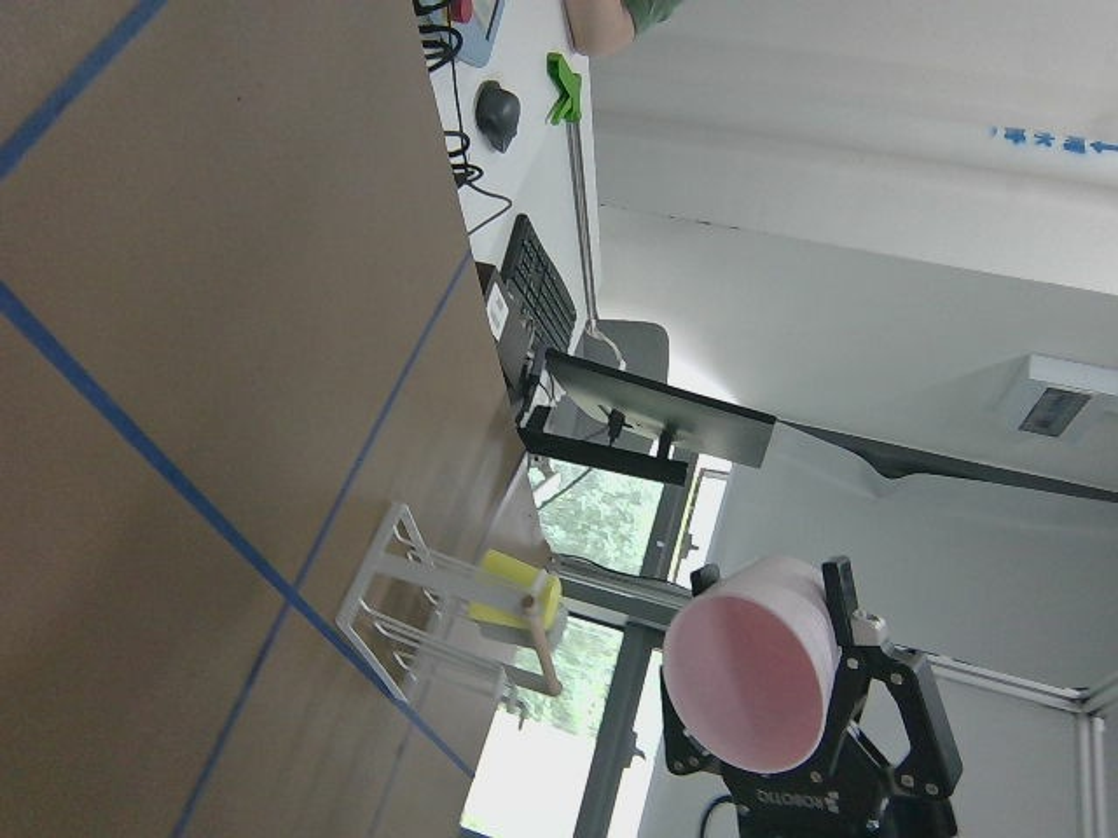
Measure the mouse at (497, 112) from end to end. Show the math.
Real size ~ 8.6 cm
Edges: (497, 82), (497, 149)
Size in pixels = 149 - 82 = 67 px
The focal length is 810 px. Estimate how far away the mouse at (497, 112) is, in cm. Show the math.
Depth = focal length * real size / size in pixels = 810 * 8.6 / 67 = 104.0 cm
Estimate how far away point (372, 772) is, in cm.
73.1
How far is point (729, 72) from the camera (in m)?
2.661
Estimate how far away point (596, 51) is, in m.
1.282
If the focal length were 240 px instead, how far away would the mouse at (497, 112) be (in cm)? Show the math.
Depth = focal length * real size / size in pixels = 240 * 8.6 / 67 = 30.8 cm
